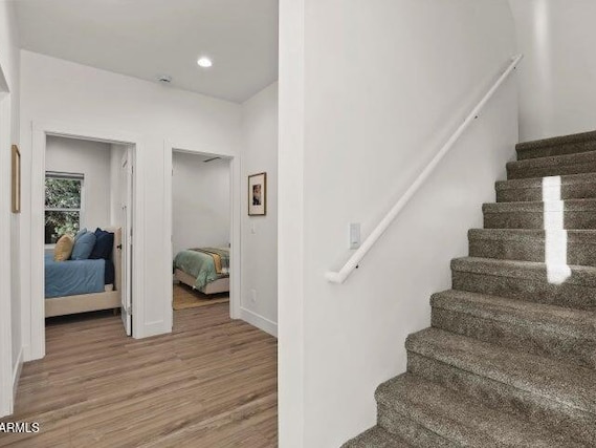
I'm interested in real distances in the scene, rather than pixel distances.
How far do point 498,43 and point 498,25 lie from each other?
0.48ft

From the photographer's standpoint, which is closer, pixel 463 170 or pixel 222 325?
pixel 463 170

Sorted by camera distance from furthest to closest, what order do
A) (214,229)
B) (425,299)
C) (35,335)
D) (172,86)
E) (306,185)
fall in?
1. (214,229)
2. (172,86)
3. (35,335)
4. (425,299)
5. (306,185)

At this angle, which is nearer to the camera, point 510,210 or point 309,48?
point 309,48

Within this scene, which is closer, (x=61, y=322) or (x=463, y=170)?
(x=463, y=170)

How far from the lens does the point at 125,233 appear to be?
3.72 m

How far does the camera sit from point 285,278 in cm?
144

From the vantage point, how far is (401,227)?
176cm

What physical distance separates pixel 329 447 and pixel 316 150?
1.31 metres

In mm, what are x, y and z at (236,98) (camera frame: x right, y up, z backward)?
(-751, 1526, -3991)

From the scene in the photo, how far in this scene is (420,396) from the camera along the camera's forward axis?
59.6 inches

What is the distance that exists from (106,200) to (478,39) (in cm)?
658

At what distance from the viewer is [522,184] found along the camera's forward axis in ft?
7.74

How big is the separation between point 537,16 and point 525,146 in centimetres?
185

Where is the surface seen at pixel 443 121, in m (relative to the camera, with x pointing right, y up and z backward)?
(0.91, 0.64, -2.05)

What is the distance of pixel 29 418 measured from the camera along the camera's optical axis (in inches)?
80.3

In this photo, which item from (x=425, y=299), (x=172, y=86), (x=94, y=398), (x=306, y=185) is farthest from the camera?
(x=172, y=86)

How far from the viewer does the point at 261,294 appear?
3835 millimetres

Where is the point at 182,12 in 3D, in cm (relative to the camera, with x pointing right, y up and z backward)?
(-85, 157, -243)

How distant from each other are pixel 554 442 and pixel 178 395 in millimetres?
2122

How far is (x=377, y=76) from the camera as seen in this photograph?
1657mm

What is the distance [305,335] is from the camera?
1364 millimetres

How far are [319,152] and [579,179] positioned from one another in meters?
1.82
